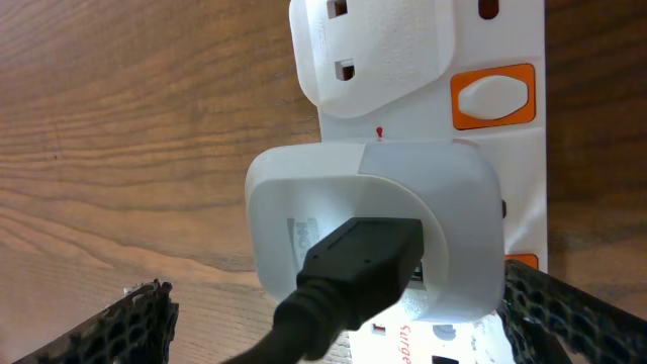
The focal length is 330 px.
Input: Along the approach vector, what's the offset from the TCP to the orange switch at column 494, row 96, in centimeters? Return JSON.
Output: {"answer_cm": 1.7}
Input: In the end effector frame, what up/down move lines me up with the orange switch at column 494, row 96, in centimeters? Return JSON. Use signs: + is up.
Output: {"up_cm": 5.5}
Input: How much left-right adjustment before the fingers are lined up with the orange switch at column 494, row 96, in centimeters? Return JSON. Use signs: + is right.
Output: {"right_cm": 4.6}
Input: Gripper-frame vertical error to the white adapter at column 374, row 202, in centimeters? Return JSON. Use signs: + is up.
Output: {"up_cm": 3.7}
